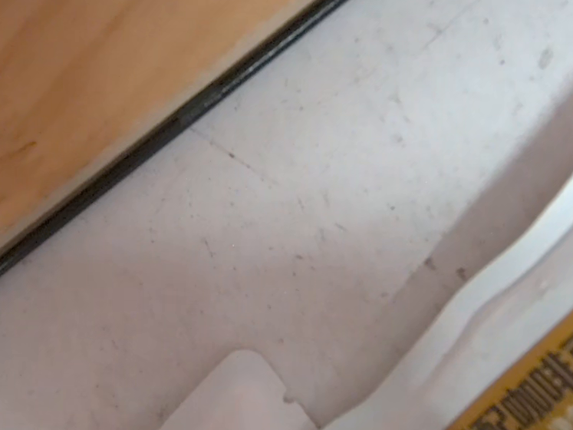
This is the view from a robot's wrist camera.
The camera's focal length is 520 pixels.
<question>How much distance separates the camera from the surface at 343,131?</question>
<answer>about 11.1 cm</answer>
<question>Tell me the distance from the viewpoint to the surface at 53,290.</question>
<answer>about 11.4 cm</answer>
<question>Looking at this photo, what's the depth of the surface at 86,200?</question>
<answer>about 10.9 cm</answer>
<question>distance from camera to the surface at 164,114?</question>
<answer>about 10.1 cm</answer>
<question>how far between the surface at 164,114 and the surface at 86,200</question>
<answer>about 2.6 cm</answer>
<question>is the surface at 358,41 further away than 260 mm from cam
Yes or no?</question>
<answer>no</answer>
